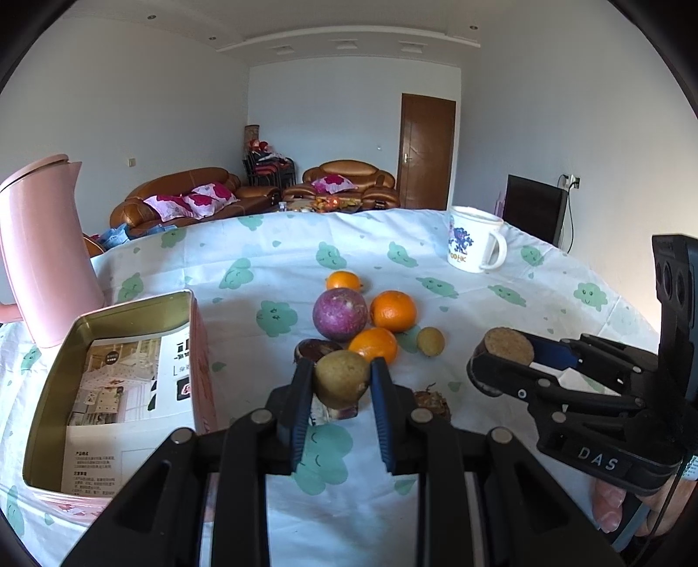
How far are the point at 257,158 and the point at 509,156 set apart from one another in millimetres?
3466

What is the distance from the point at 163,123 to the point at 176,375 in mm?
3366

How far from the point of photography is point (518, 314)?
300 mm

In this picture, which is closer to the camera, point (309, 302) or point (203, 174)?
point (309, 302)

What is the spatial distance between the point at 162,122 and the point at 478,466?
3.529 meters

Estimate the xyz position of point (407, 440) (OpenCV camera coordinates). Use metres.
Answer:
(0.020, 0.043, 0.071)

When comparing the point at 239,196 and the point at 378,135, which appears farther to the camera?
the point at 378,135

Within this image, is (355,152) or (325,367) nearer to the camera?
(325,367)

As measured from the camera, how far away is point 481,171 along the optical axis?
280.6cm

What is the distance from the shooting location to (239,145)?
366.6 centimetres

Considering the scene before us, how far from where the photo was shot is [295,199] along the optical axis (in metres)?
3.173

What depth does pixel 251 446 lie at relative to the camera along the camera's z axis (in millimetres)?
63

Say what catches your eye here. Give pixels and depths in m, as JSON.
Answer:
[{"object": "small yellowish fruit", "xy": [430, 342], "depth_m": 0.227}, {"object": "open pink tin", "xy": [130, 307], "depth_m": 0.208}, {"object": "small brownish-green round fruit", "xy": [341, 378], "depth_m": 0.105}, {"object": "purple round fruit", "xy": [339, 314], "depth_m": 0.225}]

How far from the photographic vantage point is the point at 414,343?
0.249 m

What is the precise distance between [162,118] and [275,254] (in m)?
3.209

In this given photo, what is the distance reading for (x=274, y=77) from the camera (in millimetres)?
3255

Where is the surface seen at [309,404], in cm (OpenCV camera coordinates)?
(-1.3, 4.3, 10.1)

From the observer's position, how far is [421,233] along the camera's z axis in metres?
0.473
